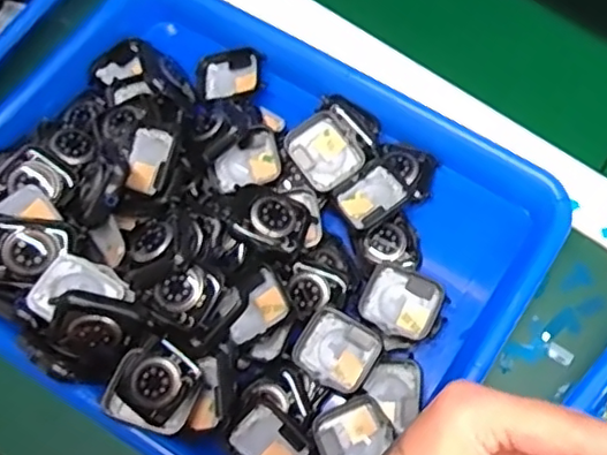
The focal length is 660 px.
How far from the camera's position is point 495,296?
0.37 meters

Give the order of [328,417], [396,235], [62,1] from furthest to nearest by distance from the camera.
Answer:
[62,1] > [396,235] > [328,417]

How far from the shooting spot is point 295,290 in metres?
0.38

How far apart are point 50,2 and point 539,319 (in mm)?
382

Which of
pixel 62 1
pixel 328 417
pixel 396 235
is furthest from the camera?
pixel 62 1

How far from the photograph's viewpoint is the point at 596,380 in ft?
1.07

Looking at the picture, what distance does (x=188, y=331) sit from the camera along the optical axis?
0.36 m

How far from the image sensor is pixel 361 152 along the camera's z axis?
403mm

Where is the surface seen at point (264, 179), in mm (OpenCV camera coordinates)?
(-21, -28, 405)

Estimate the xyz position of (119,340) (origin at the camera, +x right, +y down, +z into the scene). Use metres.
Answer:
(-0.092, 0.058, 0.361)

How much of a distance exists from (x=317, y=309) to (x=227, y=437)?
3.19 inches

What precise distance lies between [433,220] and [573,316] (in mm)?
102

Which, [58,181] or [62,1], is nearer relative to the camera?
[58,181]

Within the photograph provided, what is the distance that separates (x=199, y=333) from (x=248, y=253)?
0.05 meters

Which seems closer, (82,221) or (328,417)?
(328,417)

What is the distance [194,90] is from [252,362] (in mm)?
185

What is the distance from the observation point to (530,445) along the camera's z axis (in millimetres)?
226

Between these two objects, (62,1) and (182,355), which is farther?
(62,1)

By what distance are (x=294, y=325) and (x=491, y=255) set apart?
12.4 cm

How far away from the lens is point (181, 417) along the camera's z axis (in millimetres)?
350

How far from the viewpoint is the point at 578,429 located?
0.720ft

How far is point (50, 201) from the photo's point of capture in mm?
405

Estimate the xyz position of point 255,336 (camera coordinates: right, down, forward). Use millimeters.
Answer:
(-25, 60, 369)
